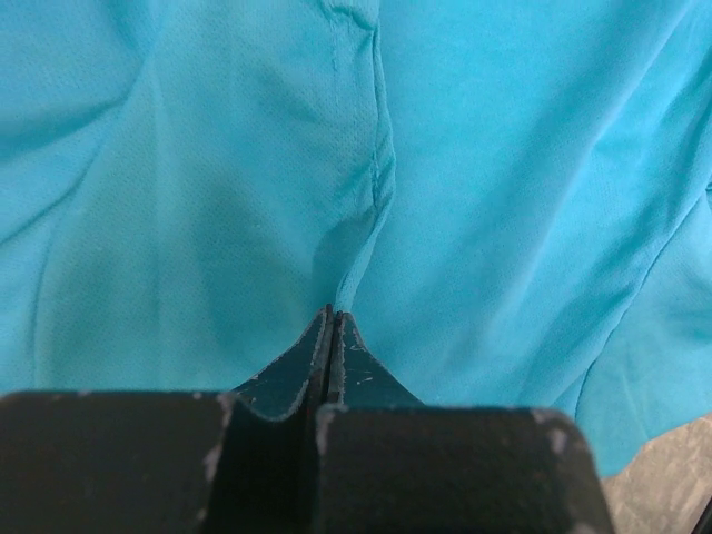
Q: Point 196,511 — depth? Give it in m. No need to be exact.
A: 0.03 metres
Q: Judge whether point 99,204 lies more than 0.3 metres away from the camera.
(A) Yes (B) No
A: (B)
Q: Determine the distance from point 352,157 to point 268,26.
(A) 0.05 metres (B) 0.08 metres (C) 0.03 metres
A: (A)
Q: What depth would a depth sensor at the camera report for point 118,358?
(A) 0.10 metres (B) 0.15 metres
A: (B)
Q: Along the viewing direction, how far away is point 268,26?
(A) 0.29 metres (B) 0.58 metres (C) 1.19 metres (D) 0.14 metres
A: (D)
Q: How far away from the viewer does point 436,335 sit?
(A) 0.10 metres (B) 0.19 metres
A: (B)
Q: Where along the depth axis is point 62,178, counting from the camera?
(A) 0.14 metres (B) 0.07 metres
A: (A)
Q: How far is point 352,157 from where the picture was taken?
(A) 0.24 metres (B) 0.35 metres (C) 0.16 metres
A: (C)
